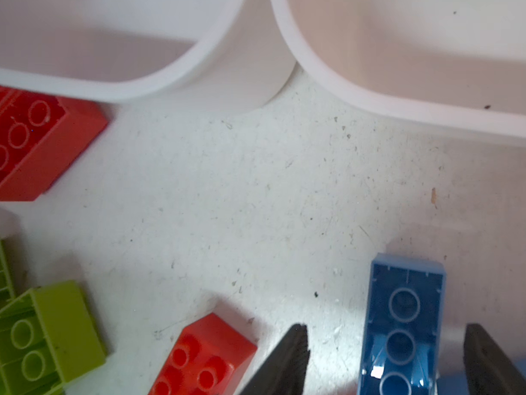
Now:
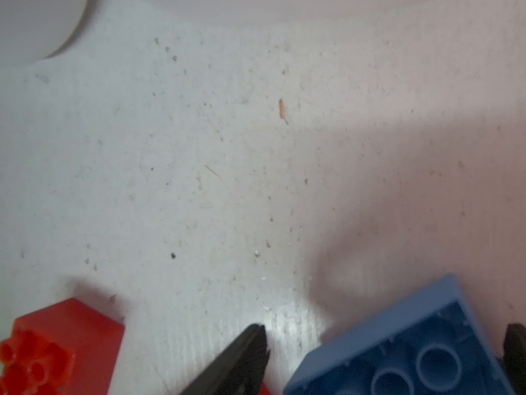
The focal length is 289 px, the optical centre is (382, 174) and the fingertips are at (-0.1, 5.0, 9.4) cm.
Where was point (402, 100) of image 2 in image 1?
out of view
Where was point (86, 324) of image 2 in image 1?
[232, 341]
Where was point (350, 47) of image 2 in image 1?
[497, 162]
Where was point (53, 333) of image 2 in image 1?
[214, 346]
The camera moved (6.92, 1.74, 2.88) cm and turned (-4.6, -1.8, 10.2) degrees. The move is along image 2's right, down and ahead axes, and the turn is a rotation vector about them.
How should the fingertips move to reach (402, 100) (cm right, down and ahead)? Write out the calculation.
In image 1: out of view, so can't triangulate
Depth by eye ≈ 10.5 cm
Right of the camera ≈ 0.7 cm
Down from the camera ≈ -2.5 cm
From the fingertips = (right, down, depth) - fingertips = (0.7, -2.5, 10.5) - (-0.1, 5.0, 9.4) = (0.8, -7.5, 1.1) cm
Would closing now pinch that exact spot? no
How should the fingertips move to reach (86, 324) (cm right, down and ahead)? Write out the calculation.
In image 1: (232, 341)
Lens distortion: small
With the camera's turn undone = (232, 341) rotated by (4.6, 1.8, -10.2) degrees = (277, 331)
Parallax in x = 277 - 86 = 191 px
Pixels from centre = 277 - 382 = -105 px
Depth = (focal length * move right - pixels from centre * move ahead) / parallax = (289 * 6.92 - (-105) * 2.88) / 191 = (1999.88 - (-302.4)) / 191 = 2302.28 / 191 = 12.1 cm
Right of the camera ≈ -12.4 cm
Down from the camera ≈ 5.8 cm
From the fingertips = (right, down, depth) - fingertips = (-12.4, 5.8, 12.1) - (-0.1, 5.0, 9.4) = (-12.3, 0.8, 2.7) cm
Would closing now pinch that exact spot? no
